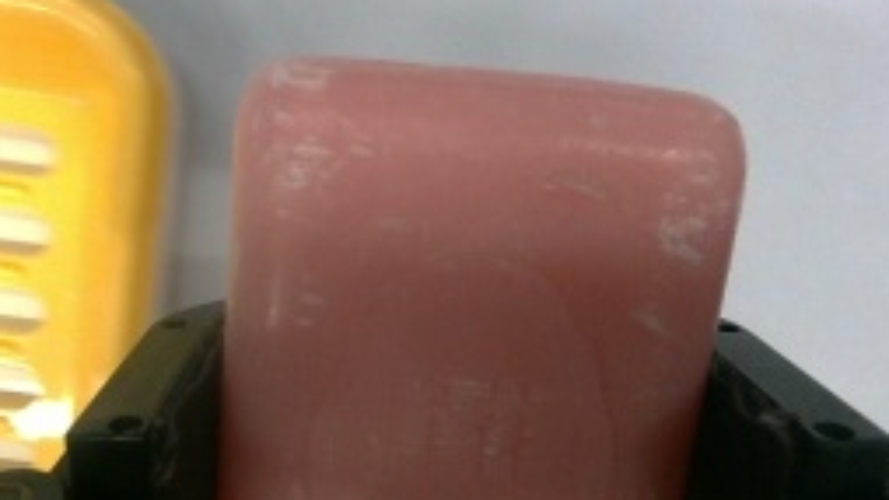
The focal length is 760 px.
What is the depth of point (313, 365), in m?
0.070
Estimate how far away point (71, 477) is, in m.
0.064
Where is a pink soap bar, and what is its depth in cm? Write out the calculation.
Location: (484, 211)
Endpoints: (224, 384), (692, 423)
Size in pixels = sqrt((692 - 224)^2 + (423 - 384)^2) = 470 px
Actual size: about 4.5 cm
Distance from the camera = focal length * actual size / size in pixels = 760 * 4.5 / 470 = 7.3 cm
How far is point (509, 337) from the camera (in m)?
0.069
